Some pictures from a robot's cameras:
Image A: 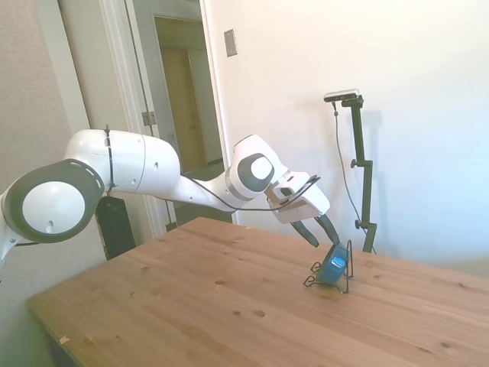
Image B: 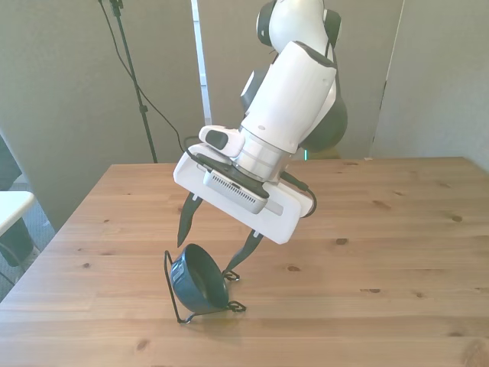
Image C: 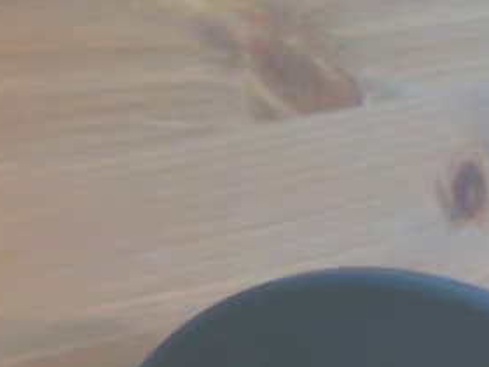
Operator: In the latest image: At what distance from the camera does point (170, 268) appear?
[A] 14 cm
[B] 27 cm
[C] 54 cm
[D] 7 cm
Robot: [B]
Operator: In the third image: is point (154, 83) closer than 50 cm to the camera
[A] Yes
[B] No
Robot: [A]
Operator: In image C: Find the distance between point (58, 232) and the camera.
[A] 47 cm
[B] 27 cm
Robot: [B]
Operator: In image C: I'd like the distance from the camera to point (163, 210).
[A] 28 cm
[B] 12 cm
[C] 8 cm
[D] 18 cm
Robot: [A]
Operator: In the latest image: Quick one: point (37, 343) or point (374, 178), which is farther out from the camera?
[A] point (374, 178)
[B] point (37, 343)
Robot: [A]
